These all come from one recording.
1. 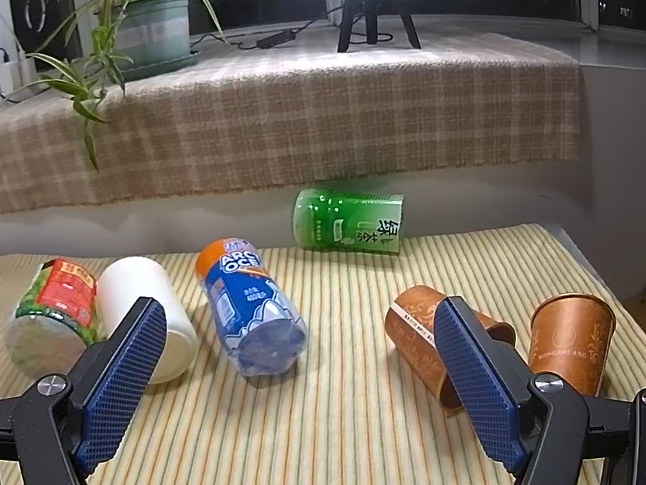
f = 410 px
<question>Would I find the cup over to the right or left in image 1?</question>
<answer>right</answer>
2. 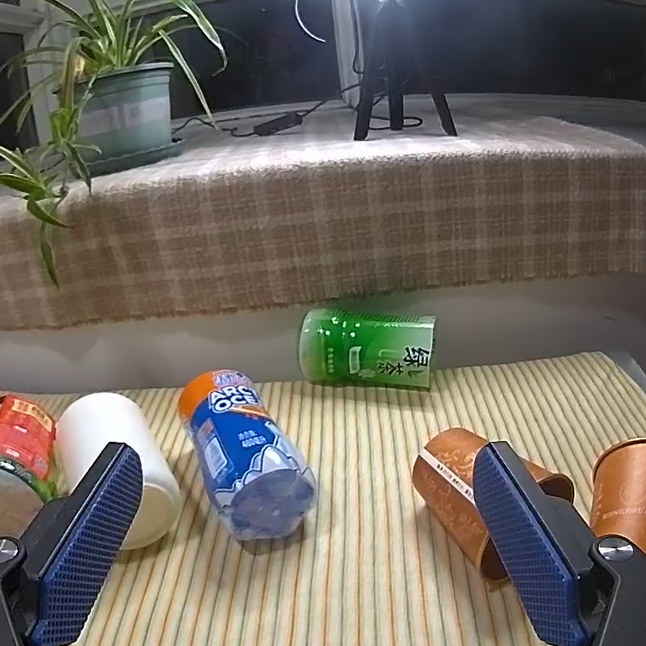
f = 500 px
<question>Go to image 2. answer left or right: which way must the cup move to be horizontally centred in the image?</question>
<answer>left</answer>
